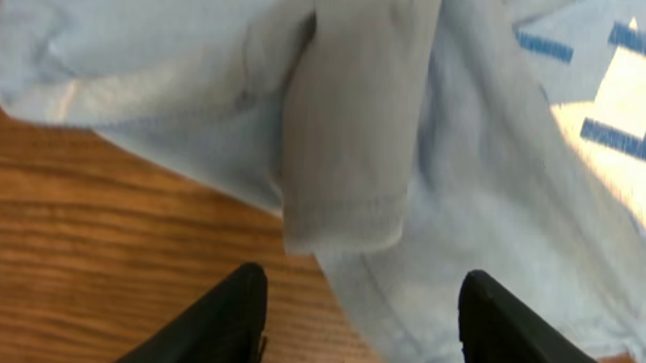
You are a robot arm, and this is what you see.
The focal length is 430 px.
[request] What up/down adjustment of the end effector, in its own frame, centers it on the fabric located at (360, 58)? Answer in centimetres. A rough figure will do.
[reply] up by 4 centimetres
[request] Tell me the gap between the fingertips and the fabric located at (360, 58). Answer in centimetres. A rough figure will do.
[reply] 6 centimetres
